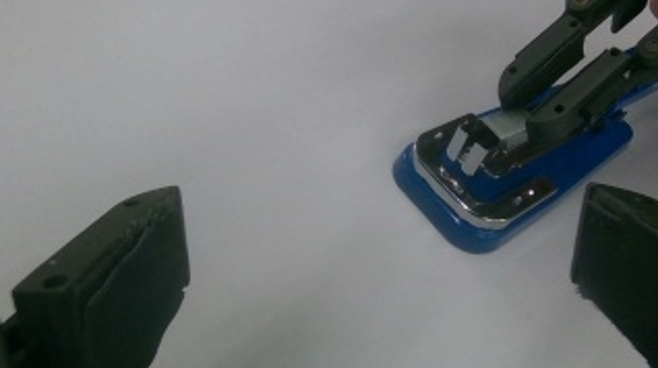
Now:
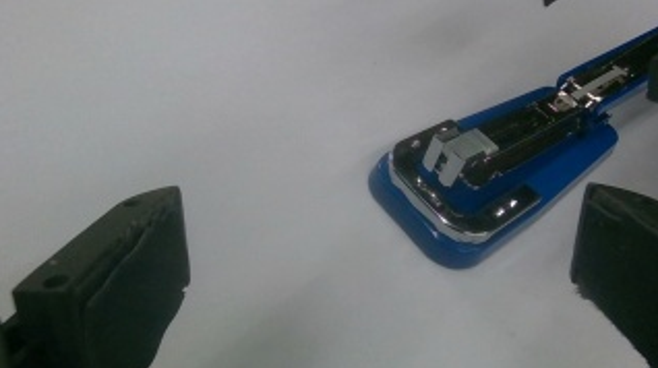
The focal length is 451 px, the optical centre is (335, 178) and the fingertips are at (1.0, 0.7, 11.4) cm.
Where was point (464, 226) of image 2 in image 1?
[485, 213]
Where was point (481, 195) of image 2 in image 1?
[501, 184]
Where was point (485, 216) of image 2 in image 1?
[505, 203]
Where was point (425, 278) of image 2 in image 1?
[443, 263]
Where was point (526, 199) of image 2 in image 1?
[543, 189]
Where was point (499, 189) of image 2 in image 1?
[518, 179]
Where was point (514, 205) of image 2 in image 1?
[532, 195]
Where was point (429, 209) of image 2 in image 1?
[451, 197]
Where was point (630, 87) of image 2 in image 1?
[645, 86]
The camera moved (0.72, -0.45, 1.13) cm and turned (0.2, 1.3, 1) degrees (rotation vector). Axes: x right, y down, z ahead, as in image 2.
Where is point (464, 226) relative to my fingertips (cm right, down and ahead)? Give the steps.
In image 1: (485, 213)
Lens distortion: small
Without the rotation = (485, 213) rotated by (-0.2, -1.3, -1) degrees = (474, 212)
Disparity in y = 212 - 226 = -14 px
Pixels from centre = 212 - 178 = 34 px
Depth = (focal length * move down - pixels from centre * move ahead) / disparity = (451 * (-0.45) - 34 * 1.13) / (-14) = (-202.95 - 38.42) / (-14) = -241.37 / (-14) = 17.2 cm
Right of the camera = (x - centre x) * depth / focal length = (464 - 335) * 17.2 / 451 = 4.9 cm
Down from the camera = (y - centre y) * depth / focal length = (226 - 178) * 17.2 / 451 = 1.8 cm
From the fingertips = (right, down, depth) - fingertips = (4.9, 1.8, 17.2) - (1.0, 0.7, 11.4) = (3.9, 1.1, 5.8) cm
Is that point where the fingertips would close? no
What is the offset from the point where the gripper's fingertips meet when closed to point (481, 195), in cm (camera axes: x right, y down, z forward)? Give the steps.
In image 1: (501, 184)
Lens distortion: small
Without the rotation = (501, 184) rotated by (-0.2, -1.3, -1) degrees = (490, 183)
Disparity in y = 183 - 195 = -12 px
Pixels from centre = 183 - 178 = 5 px
Depth = (focal length * move down - pixels from centre * move ahead) / disparity = (451 * (-0.45) - 5 * 1.13) / (-12) = (-202.95 - 5.65) / (-12) = -208.6 / (-12) = 17.4 cm
Right of the camera = (x - centre x) * depth / focal length = (481 - 335) * 17.4 / 451 = 5.6 cm
Down from the camera = (y - centre y) * depth / focal length = (195 - 178) * 17.4 / 451 = 0.7 cm
From the fingertips = (right, down, depth) - fingertips = (5.6, 0.7, 17.4) - (1.0, 0.7, 11.4) = (4.6, 0.0, 6.0) cm
Is that point where the fingertips would close? no
